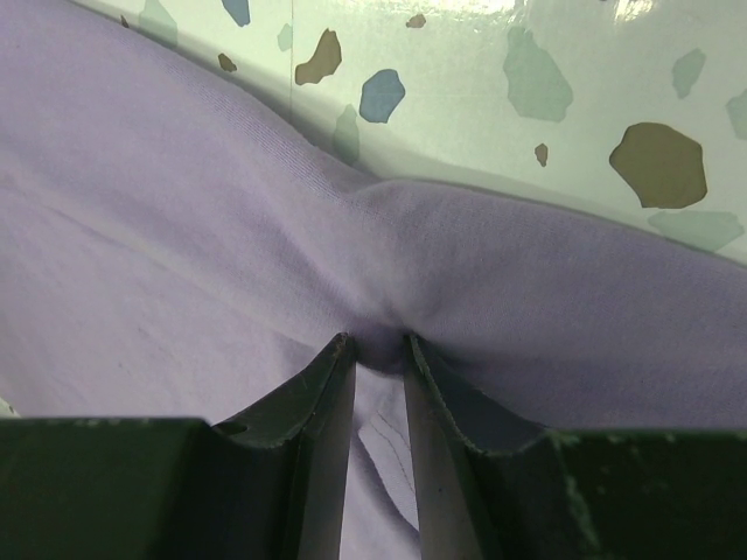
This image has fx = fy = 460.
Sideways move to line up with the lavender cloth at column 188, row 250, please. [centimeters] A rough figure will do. left 8 cm
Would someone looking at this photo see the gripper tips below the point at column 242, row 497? no
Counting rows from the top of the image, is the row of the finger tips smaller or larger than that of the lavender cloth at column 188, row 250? larger
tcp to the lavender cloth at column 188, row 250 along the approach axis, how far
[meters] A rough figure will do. 0.05 m
